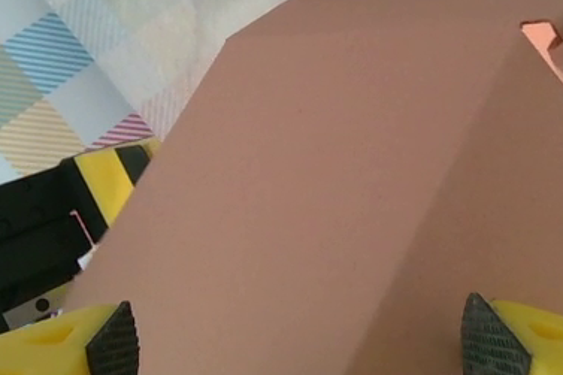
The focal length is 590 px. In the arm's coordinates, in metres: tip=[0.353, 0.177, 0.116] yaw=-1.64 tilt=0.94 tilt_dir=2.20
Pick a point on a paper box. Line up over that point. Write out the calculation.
Paper box: at (380, 157)
Where the gripper would land: (396, 233)
Error right in the picture ≈ -0.014 m
Error up in the picture ≈ -0.008 m (measured in the arm's xy plane; from this camera angle, the point appears above the landing spot)
Picture right, in the arm's axes = (cos(yaw), sin(yaw)) = (cos(-1.64), sin(-1.64)) = (-0.069, -0.998)
Picture up, in the arm's axes = (-sin(yaw), cos(yaw)) = (0.998, -0.069)
Move = error right * picture right + error up * picture up = -0.014 * (-0.069, -0.998) + (-0.008) * (0.998, -0.069) = (-0.007, 0.015) m
New position = tip + move = (0.353, 0.177) + (-0.007, 0.015) = (0.346, 0.192) m
Length of the move = sqrt((-0.007)^2 + 0.015^2) = 0.017 m
Already lined up (within 0.02 m)? 0.017 < 0.02, so yes
